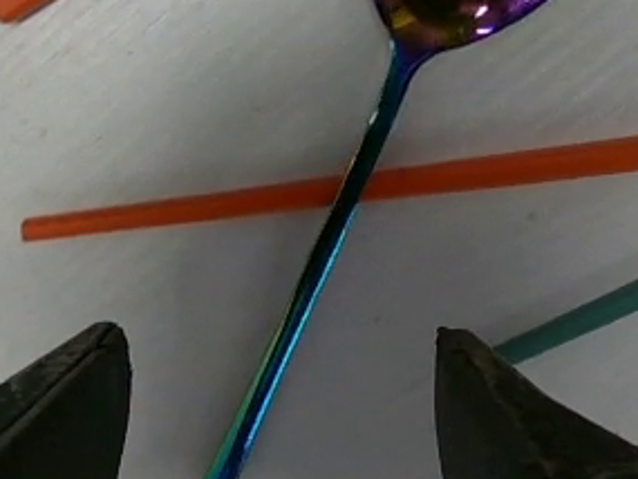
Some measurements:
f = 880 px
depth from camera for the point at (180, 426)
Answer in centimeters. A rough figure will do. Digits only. 19
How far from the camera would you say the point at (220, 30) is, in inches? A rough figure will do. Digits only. 6
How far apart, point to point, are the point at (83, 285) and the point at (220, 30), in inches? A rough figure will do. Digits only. 2
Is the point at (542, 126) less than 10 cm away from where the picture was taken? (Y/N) N
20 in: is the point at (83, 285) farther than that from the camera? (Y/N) N
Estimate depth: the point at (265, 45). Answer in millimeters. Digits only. 162
